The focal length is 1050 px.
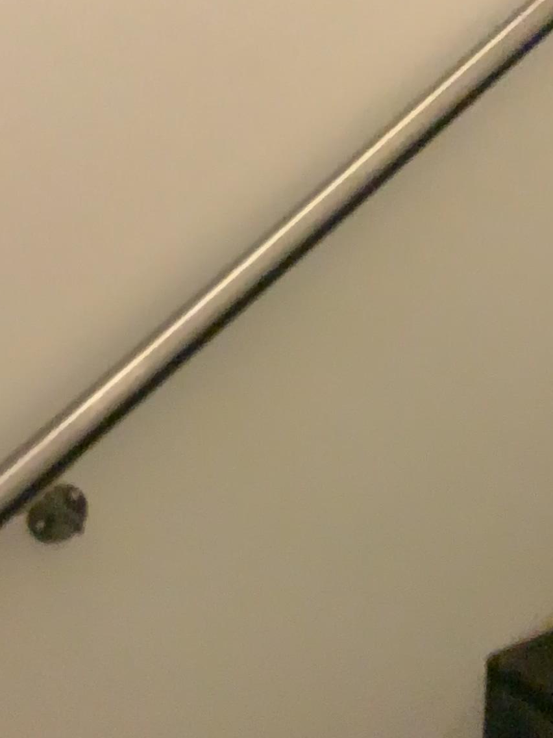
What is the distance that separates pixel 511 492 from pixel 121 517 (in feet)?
1.95

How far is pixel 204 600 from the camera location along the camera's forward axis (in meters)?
1.15

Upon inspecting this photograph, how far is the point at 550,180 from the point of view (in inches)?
52.3

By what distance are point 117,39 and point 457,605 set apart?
2.81 ft

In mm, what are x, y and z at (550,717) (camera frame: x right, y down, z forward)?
(366, 465, 1381)

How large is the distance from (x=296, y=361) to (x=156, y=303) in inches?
7.4

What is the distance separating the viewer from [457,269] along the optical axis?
126 cm

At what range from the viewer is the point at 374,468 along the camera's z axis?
125 centimetres

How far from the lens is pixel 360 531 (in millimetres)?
1265

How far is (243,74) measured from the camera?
3.39ft

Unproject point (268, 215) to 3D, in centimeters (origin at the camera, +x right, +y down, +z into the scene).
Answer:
(-1, -16, 109)

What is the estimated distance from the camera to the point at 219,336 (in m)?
1.08

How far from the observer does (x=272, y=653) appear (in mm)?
1232

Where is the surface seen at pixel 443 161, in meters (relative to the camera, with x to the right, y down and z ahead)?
(0.19, -0.24, 1.20)

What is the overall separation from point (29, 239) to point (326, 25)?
1.24 ft

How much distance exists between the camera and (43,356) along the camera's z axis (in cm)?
98
